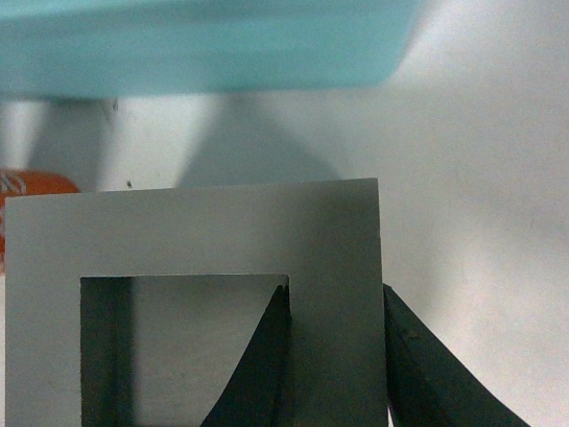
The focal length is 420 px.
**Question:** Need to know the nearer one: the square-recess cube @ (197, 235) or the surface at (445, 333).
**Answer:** The square-recess cube @ (197, 235)

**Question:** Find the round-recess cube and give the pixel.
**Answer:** Not in view

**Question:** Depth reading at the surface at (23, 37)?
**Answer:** 0.101m

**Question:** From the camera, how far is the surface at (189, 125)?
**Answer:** 0.188m

